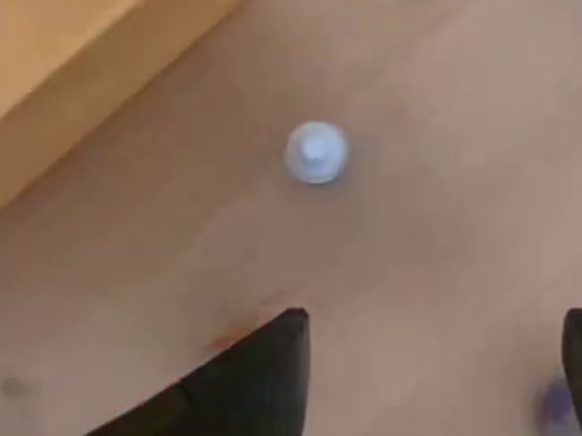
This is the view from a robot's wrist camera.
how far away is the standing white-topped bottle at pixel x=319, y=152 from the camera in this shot 0.157 m
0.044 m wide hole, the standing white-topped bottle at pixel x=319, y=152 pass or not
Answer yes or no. Yes
